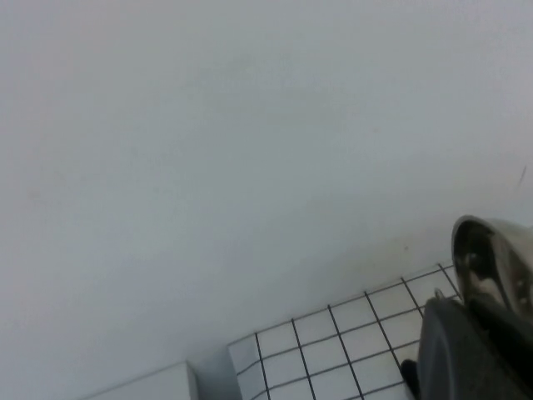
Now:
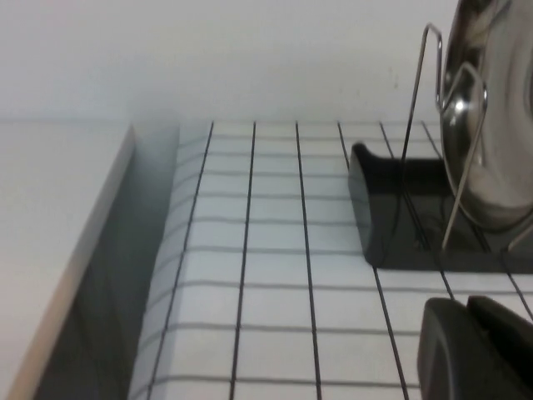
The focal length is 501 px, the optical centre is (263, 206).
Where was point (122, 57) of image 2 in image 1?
[161, 325]
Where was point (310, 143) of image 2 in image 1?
[351, 336]
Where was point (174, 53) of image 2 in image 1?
[204, 305]
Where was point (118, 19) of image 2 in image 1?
[148, 304]
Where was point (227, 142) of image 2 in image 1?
[278, 361]
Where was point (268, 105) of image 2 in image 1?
[299, 304]
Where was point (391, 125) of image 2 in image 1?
[415, 280]
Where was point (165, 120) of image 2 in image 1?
[214, 348]
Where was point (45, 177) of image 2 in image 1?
out of view
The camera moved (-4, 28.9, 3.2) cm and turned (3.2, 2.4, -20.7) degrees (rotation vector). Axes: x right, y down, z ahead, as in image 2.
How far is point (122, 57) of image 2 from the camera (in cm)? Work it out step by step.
Match in image 1: (161, 325)
Lens distortion: small
Corrected for the turn = (161, 325) rotated by (-3.2, -2.4, 20.7) degrees = (96, 307)
Disparity in y = 307 - 57 = 250 px
Pixels from centre = 307 - 206 = 101 px
Depth = (focal length * move down - pixels from centre * move ahead) / disparity = (501 * 28.9 - 101 * 3.2) / 250 = (14478.9 - 323.2) / 250 = 14155.7 / 250 = 56.6 cm
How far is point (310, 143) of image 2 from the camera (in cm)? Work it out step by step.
Match in image 1: (351, 336)
Lens distortion: small
Corrected for the turn = (351, 336) rotated by (-3.2, -2.4, 20.7) degrees = (274, 385)
Disparity in y = 385 - 143 = 242 px
Pixels from centre = 385 - 206 = 179 px
Depth = (focal length * move down - pixels from centre * move ahead) / disparity = (501 * 28.9 - 179 * 3.2) / 242 = (14478.9 - 572.8) / 242 = 13906.1 / 242 = 57.5 cm
